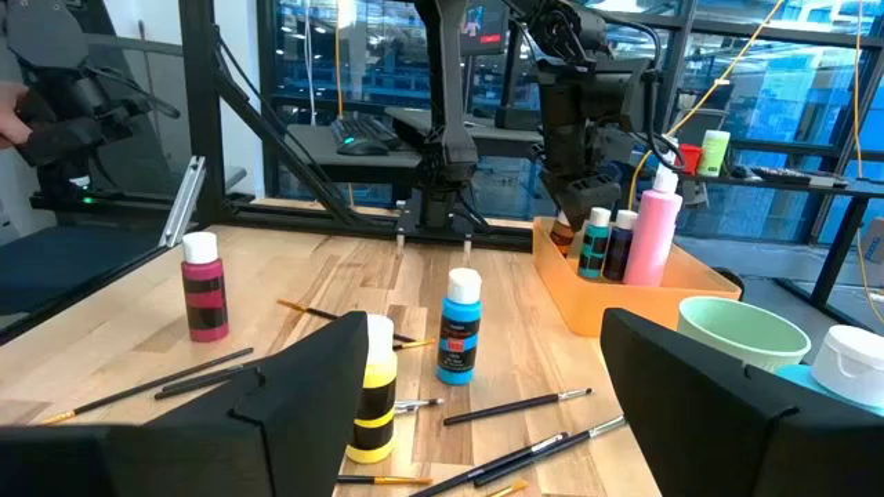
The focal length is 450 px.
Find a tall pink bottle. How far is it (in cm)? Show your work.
Pixel: (660, 202)
Edge pixels: (638, 223), (672, 232)
Size in pixels = sqrt((672 - 638)**2 + (232 - 223)**2) = 35 px
Real size ~ 4.5 cm
Distance = focal length * real size / size in pixels = 450 * 4.5 / 35 = 57.9 cm
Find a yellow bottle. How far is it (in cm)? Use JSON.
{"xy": [369, 446], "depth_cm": 29.8}
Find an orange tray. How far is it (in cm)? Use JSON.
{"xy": [584, 297], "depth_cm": 47.3}
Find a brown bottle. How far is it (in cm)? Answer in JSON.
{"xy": [562, 234], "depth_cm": 63.5}
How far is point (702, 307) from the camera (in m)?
0.351
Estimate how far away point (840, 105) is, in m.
3.430
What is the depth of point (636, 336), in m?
0.090
